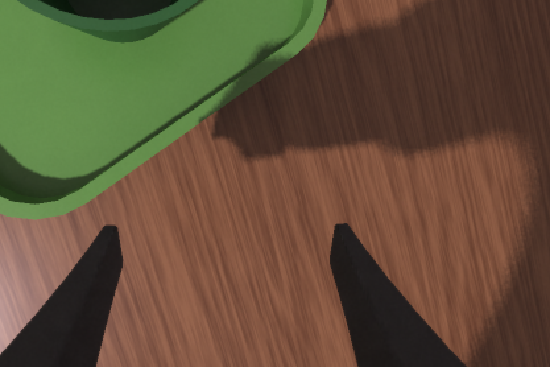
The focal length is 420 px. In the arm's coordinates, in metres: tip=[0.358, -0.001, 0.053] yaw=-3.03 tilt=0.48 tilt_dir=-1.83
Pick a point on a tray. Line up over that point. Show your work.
Tray: at (24, 69)
Spot straight below the gripper: (198, 201)
Offset right in the image ≈ -0.074 m
Offset up in the image ≈ 0.061 m
Image right, in the arm's axes = (cos(yaw), sin(yaw)) = (cos(-3.03), sin(-3.03)) = (-0.994, -0.111)
Image up, in the arm's axes = (-sin(yaw), cos(yaw)) = (0.111, -0.994)
Move = offset right × image right + offset up × image up = -0.074 × (-0.994, -0.111) + 0.061 × (0.111, -0.994) = (0.080, -0.052) m
New position = tip + move = (0.358, -0.001) + (0.080, -0.052) = (0.438, -0.053) m
Distance to move = √(0.080² + (-0.052)²) = 0.095 m
Already lined up (within 0.02 m)? 0.095 ≥ 0.02, so no
